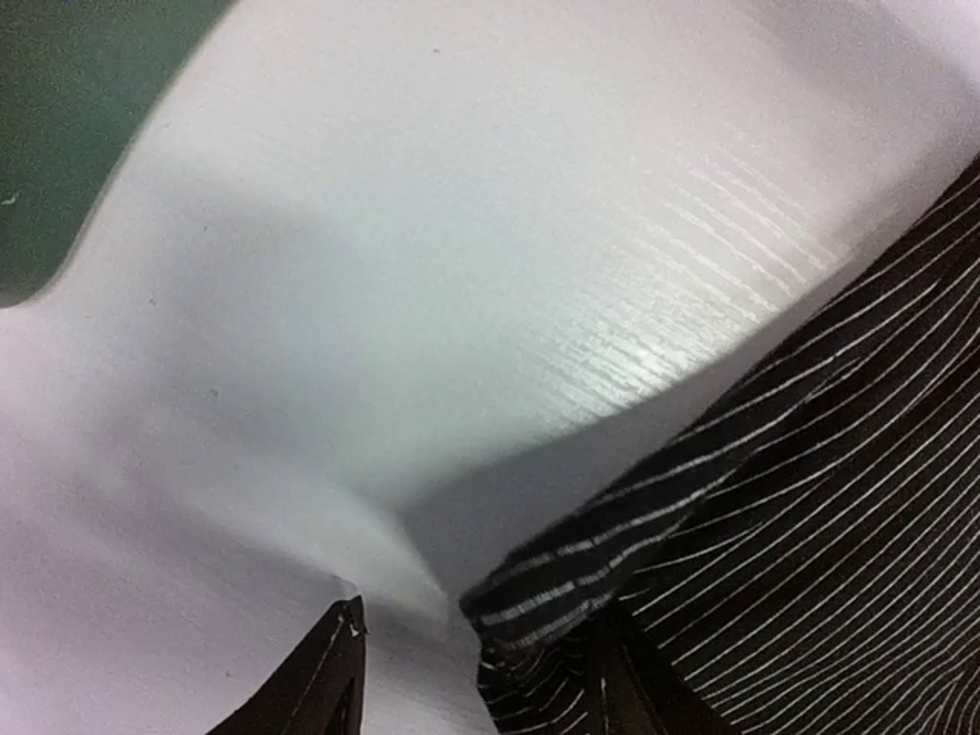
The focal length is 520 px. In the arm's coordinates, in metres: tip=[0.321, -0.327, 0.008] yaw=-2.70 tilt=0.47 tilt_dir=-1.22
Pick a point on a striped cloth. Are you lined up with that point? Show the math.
Striped cloth: at (790, 552)
Where the gripper would land: (474, 627)
Error right in the image ≈ 0.068 m
Error up in the image ≈ 0.012 m
Image right, in the arm's axes = (cos(yaw), sin(yaw)) = (cos(-2.70), sin(-2.70)) = (-0.904, -0.427)
Image up, in the arm's axes = (-sin(yaw), cos(yaw)) = (0.427, -0.904)
Move = error right * image right + error up * image up = 0.068 * (-0.904, -0.427) + 0.012 * (0.427, -0.904) = (-0.056, -0.040) m
Target = tip + move = (0.321, -0.327) + (-0.056, -0.040) = (0.265, -0.367) m
Length of the move = sqrt((-0.056)^2 + (-0.040)^2) = 0.069 m
Lined up (within 0.02 m)? 0.069 >= 0.02, so no
